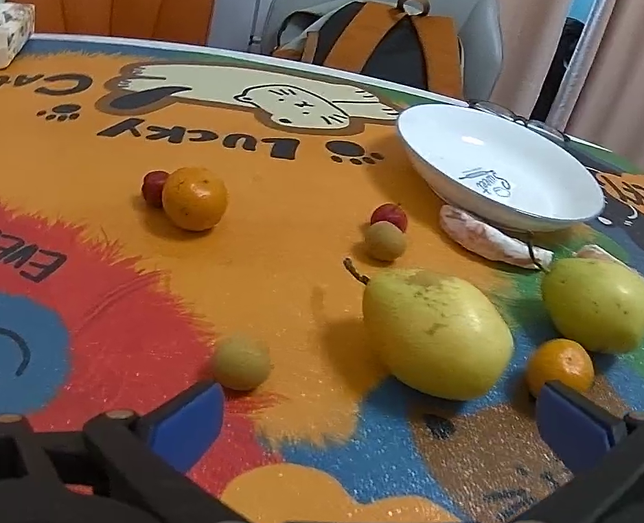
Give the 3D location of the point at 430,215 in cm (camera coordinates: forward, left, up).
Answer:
(40.5, -8.7, 3.8)

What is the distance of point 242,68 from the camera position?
0.593 m

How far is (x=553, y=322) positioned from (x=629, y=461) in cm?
27.9

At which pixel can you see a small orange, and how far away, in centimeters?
(560, 366), 25.2 centimeters

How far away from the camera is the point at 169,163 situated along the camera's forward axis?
393 mm

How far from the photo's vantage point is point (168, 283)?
0.292 m

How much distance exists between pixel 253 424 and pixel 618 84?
1.902 m

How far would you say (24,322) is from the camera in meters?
0.245

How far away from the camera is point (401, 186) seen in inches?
17.00

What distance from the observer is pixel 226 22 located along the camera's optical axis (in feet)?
3.753

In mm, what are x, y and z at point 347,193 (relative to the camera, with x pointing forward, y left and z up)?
(406, -20, 54)

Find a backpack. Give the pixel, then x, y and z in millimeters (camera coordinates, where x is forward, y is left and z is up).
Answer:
(386,39), at (858, -108, 402)

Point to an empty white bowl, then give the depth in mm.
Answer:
(523,190), 463 mm

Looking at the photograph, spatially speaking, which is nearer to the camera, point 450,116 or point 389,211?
point 389,211

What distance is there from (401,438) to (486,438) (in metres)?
0.047

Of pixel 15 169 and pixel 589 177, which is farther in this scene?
pixel 589 177

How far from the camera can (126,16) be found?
1.007 metres

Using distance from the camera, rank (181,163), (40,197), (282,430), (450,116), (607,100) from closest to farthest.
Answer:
(282,430) < (40,197) < (181,163) < (450,116) < (607,100)

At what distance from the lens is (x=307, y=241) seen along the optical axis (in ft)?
1.143

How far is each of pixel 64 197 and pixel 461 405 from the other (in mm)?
298
